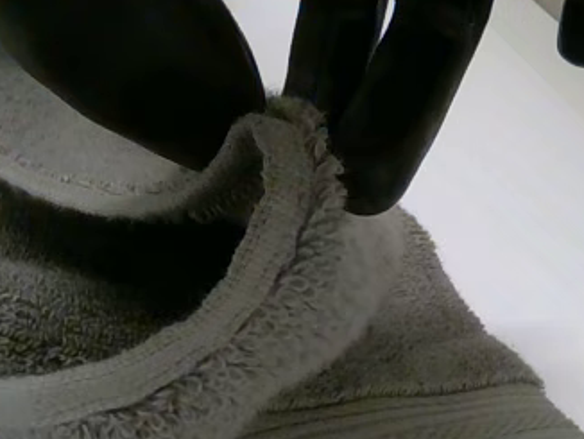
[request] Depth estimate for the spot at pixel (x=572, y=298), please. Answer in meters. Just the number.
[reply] 0.329
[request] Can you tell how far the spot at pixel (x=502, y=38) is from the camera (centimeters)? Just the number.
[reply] 60.2
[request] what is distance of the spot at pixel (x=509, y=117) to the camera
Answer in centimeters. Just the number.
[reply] 46.8
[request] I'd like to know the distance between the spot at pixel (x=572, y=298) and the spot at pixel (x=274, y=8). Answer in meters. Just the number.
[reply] 0.249
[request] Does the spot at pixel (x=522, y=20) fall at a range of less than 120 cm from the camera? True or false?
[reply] true
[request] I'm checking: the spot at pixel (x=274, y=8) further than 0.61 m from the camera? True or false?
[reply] false
